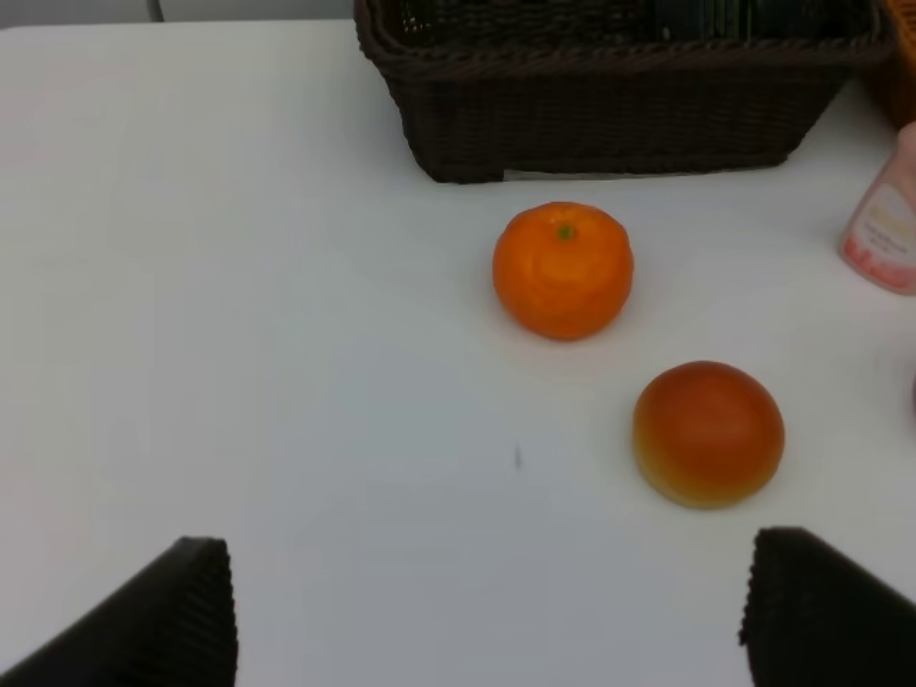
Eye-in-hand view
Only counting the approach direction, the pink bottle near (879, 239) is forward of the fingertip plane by 32.3 centimeters.
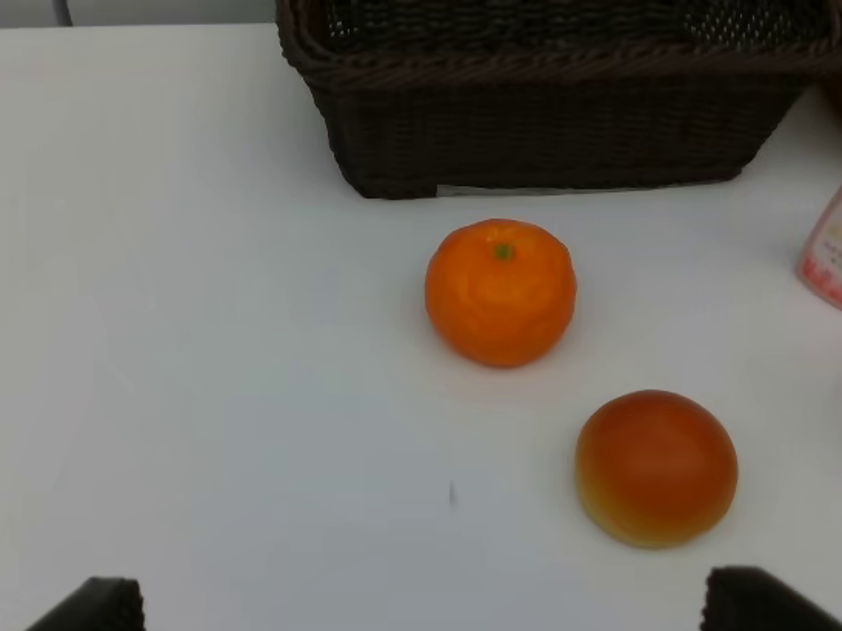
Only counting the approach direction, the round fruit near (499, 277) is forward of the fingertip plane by 29.7 centimeters.
